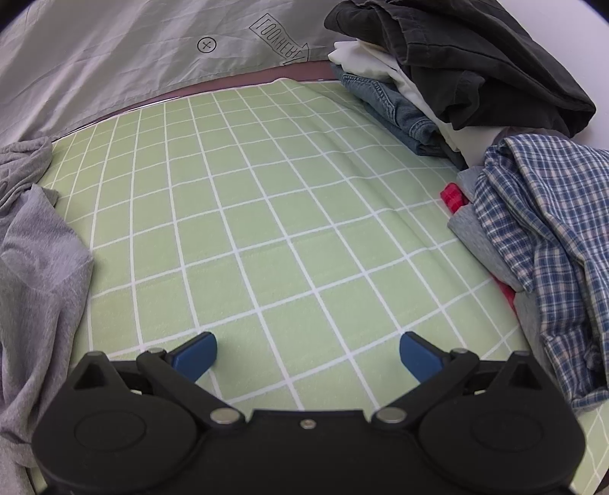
camera to the blue checked shirt located at (540, 236) distance pls Roughly 15.4 centimeters
what is distance between the bare green sheet located at (266, 228) and the blue checked shirt located at (540, 236) Roughly 20.5 centimeters
What is the distance between the camera and pixel (439, 243)? Roughly 22.0 centimeters
